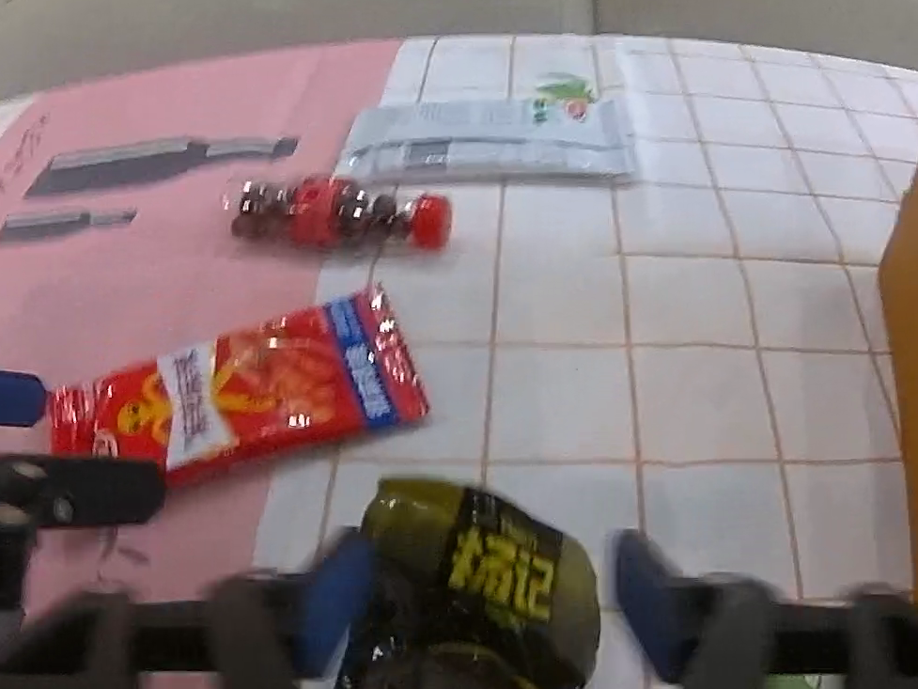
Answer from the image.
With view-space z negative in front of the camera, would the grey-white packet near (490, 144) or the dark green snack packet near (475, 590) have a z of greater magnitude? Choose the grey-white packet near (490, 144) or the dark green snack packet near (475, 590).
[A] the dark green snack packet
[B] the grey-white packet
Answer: [B] the grey-white packet
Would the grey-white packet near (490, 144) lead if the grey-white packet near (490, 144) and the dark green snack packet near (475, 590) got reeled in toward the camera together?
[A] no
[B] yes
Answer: [A] no
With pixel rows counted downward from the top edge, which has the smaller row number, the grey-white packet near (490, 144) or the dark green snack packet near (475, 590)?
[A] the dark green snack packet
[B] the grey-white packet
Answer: [B] the grey-white packet
